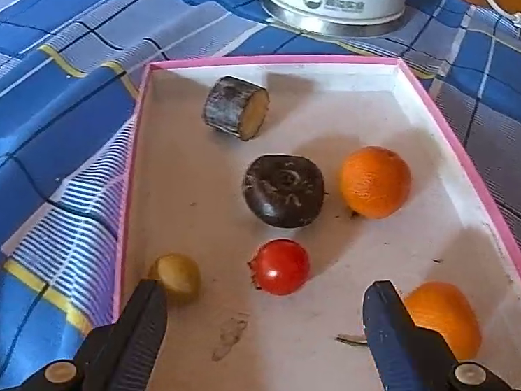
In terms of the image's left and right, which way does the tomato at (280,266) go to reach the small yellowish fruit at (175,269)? left
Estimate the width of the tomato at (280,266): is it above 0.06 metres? No
